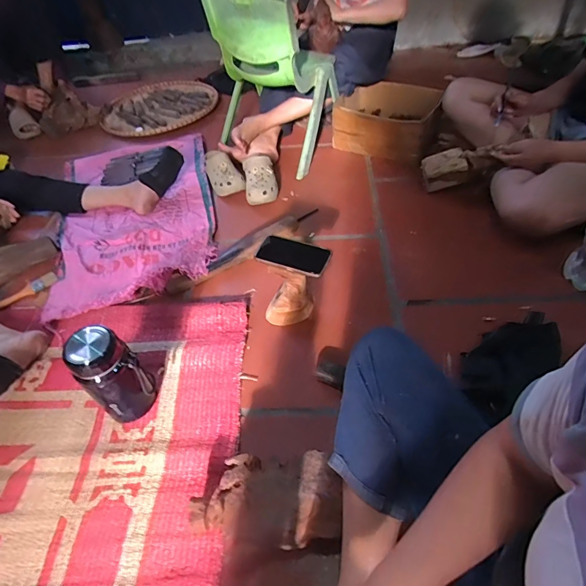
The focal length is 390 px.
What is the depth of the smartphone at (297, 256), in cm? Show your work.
Edge pixels: (260, 246), (326, 266)
True span parallel to the image plane ≈ 14.0 cm
Span in pixels = √((326 − 260)² + (266 − 246)²) = 69 px
Distance = focal length × true span / span in pixels = 390 × 14.0 / 69 = 79.1 cm
